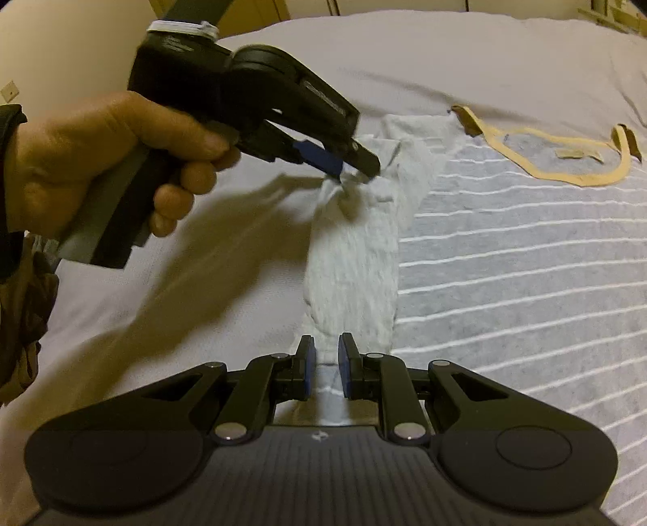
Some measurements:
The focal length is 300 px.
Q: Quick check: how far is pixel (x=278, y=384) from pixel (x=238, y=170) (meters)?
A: 0.228 meters
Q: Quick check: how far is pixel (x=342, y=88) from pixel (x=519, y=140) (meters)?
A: 0.206 meters
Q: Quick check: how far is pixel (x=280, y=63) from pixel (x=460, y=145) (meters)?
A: 0.169 meters
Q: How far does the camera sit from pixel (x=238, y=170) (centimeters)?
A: 26.1 centimeters
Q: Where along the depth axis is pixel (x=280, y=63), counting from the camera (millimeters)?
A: 118 millimeters
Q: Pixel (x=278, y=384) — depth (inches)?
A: 3.6 inches
